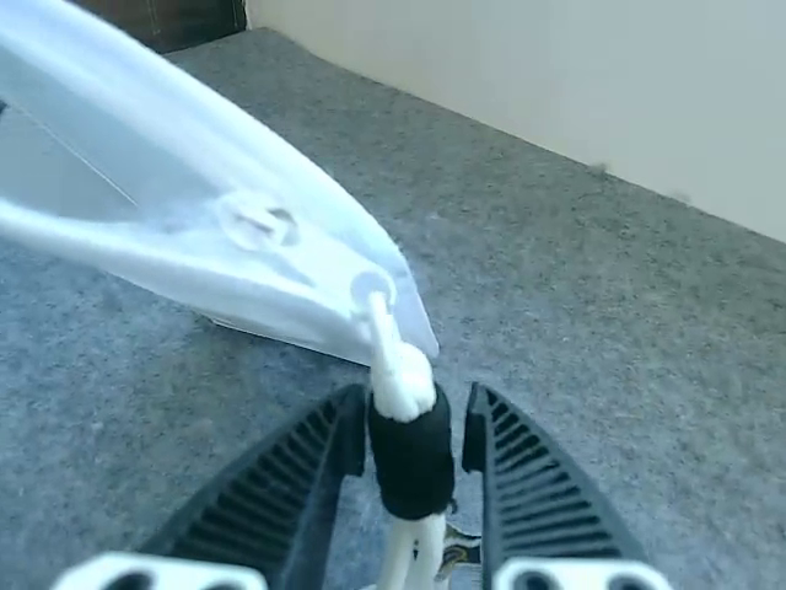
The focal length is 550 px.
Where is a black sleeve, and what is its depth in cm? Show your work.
Position in the image: (408, 449)
Opposite edges: (374, 461), (451, 448)
Span in the image = √((451 - 374)² + (461 - 448)²) = 78 px
Real span ≈ 1.7 cm
Depth = focal length × real span / span in the image = 550 × 1.7 / 78 = 12.0 cm
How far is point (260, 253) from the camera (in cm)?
12.5
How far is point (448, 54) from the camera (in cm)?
50.2
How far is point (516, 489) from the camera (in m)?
0.092
